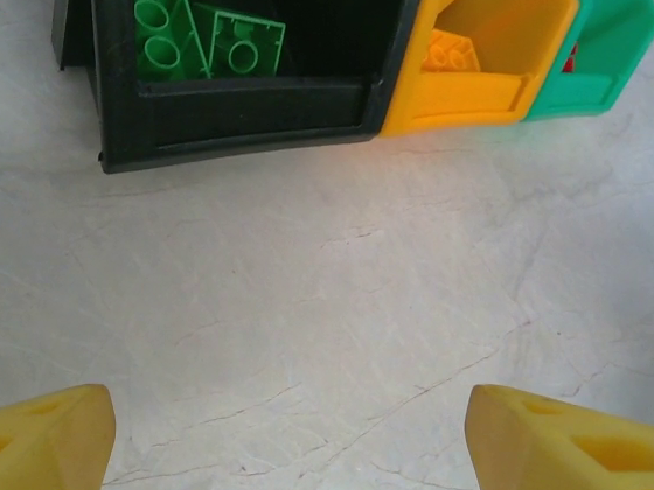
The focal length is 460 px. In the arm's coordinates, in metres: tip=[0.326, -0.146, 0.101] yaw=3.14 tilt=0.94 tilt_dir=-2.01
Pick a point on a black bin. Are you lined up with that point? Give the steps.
Black bin: pixel (348, 8)
Spot straight below the gripper: (169, 413)
Gap right in the image ≈ 0.048 m
Gap up in the image ≈ 0.161 m
Image right, in the arm's axes = (cos(yaw), sin(yaw)) = (cos(3.14), sin(3.14)) = (-1.000, 0.002)
Image up, in the arm's axes = (-sin(yaw), cos(yaw)) = (-0.002, -1.000)
Move = gap right × image right + gap up × image up = 0.048 × (-1.000, 0.002) + 0.161 × (-0.002, -1.000) = (-0.048, -0.161) m
Goal = tip + move = (0.326, -0.146) + (-0.048, -0.161) = (0.278, -0.307) m
Length of the move = √((-0.048)² + (-0.161)²) = 0.168 m
Lined up (within 0.02 m)? 0.168 ≥ 0.02, so no
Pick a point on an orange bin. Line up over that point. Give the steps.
Orange bin: pixel (496, 15)
Spot straight below the gripper: (169, 413)
Gap right in the image ≈ 0.159 m
Gap up in the image ≈ 0.215 m
Image right, in the arm's axes = (cos(yaw), sin(yaw)) = (cos(3.14), sin(3.14)) = (-1.000, 0.002)
Image up, in the arm's axes = (-sin(yaw), cos(yaw)) = (-0.002, -1.000)
Move = gap right × image right + gap up × image up = 0.159 × (-1.000, 0.002) + 0.215 × (-0.002, -1.000) = (-0.159, -0.215) m
Goal = tip + move = (0.326, -0.146) + (-0.159, -0.215) = (0.167, -0.361) m
Length of the move = √((-0.159)² + (-0.215)²) = 0.267 m
Lined up before moving (within 0.02 m)? 0.267 ≥ 0.02, so no
